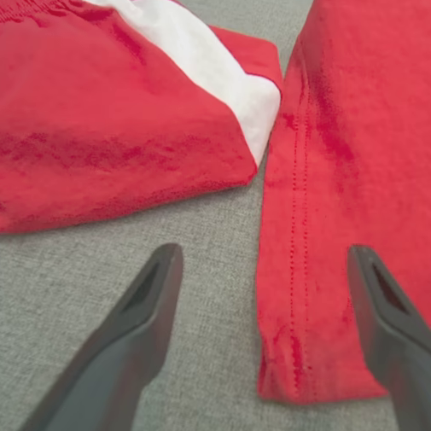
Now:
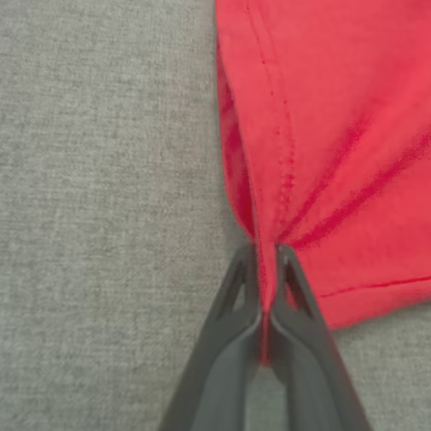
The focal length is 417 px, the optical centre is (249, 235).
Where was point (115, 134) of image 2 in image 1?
hidden
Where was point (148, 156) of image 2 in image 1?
hidden
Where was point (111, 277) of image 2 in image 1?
out of view
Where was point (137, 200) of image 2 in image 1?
hidden
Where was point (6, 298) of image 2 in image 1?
out of view
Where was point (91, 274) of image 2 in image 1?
out of view
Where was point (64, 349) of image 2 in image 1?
out of view
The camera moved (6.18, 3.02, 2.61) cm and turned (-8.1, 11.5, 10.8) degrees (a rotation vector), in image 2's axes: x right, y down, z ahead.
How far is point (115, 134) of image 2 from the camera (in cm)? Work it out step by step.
In image 1: hidden, so can't triangulate
Depth by eye ≈ 13.0 cm
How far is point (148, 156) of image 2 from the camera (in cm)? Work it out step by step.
In image 1: hidden, so can't triangulate
Depth by eye ≈ 12.8 cm
